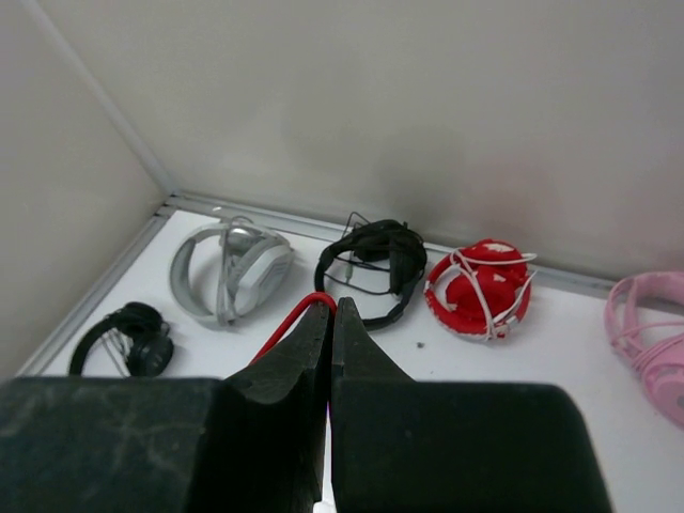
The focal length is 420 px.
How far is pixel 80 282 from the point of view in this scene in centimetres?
80.5

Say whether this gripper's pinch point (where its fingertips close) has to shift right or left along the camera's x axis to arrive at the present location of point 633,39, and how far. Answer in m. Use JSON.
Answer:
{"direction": "right", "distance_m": 0.256}

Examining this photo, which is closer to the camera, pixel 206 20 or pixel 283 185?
pixel 206 20

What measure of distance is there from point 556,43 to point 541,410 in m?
0.457

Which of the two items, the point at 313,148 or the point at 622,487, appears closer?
the point at 622,487

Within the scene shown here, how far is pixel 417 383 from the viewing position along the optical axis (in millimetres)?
34

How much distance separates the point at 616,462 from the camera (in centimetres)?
47.0

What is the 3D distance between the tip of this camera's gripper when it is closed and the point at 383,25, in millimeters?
404

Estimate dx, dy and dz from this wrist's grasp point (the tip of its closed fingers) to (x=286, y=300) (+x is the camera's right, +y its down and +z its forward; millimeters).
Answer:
(-99, 58, 538)

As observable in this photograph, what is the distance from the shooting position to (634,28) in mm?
361

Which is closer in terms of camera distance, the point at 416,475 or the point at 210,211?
the point at 416,475

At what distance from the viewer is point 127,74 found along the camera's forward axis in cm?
70.1

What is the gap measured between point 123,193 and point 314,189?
0.419m

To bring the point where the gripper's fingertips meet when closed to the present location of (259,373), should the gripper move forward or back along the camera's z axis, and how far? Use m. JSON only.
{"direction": "back", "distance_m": 0.069}

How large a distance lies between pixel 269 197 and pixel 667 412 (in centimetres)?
68.9

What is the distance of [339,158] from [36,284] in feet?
1.908

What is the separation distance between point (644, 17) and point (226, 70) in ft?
1.638

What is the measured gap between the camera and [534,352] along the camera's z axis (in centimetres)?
56.3

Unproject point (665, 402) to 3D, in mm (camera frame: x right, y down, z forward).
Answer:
(352, 167, 465)

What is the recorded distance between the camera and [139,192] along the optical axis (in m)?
0.887

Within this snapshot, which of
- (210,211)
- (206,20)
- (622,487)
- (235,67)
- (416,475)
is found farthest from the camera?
(210,211)

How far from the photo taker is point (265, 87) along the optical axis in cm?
59.4

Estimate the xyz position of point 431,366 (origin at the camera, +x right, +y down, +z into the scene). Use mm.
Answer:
(110, 155, 578)

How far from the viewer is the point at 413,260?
0.615 m

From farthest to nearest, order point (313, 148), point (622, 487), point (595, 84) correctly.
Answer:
point (313, 148) > point (622, 487) > point (595, 84)

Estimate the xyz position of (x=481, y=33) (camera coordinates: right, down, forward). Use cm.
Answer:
(13.0, -22.0, 41.6)

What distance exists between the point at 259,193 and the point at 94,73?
353 millimetres
